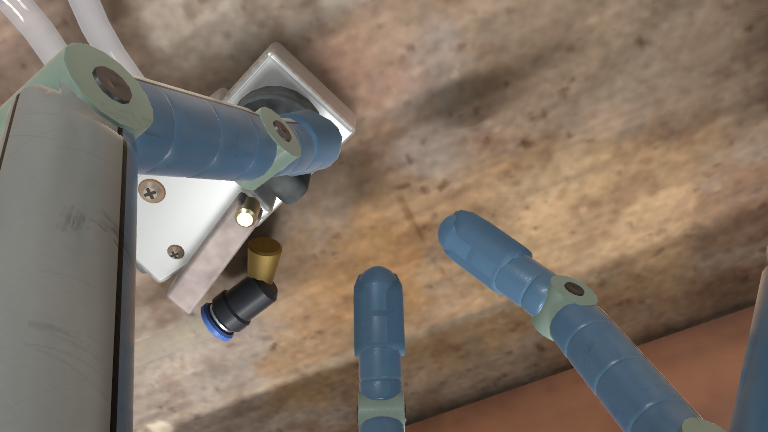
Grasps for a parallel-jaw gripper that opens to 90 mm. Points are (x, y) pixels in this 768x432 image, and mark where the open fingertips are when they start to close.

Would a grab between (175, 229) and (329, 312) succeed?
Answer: Yes

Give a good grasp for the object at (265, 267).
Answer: [[209, 241], [303, 296]]

